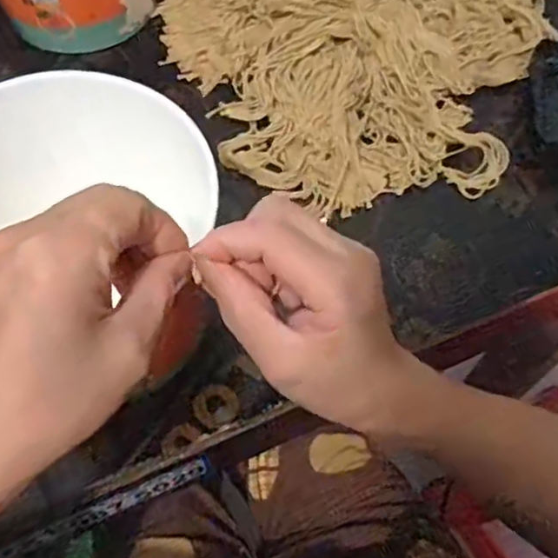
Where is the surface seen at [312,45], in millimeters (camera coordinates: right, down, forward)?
(26, -185, 478)

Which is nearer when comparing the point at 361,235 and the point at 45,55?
the point at 361,235

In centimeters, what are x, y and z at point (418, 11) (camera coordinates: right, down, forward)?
(11.4, -22.1, 49.7)

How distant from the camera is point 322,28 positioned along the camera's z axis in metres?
0.48

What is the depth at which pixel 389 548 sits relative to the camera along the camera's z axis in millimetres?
526

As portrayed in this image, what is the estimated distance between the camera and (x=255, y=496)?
655mm

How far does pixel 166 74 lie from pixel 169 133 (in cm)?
21.5

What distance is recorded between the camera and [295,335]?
0.875 feet

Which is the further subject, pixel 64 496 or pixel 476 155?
pixel 64 496

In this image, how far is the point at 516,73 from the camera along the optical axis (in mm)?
508

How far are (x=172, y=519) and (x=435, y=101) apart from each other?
438 mm

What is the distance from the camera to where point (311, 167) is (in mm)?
458

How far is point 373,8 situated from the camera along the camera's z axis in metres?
0.48

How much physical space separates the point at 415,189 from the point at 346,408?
0.739 ft

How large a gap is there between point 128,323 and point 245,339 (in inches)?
2.46

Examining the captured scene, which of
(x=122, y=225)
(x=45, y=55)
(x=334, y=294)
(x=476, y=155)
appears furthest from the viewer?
(x=45, y=55)

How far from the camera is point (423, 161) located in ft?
1.51

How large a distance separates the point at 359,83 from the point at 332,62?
26mm

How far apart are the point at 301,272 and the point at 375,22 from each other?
312mm

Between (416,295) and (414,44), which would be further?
(414,44)

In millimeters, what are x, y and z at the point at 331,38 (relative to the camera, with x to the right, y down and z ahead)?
(41, -190, 474)

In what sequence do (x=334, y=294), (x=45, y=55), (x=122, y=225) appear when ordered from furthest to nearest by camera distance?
1. (x=45, y=55)
2. (x=334, y=294)
3. (x=122, y=225)

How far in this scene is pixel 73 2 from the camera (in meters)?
0.47
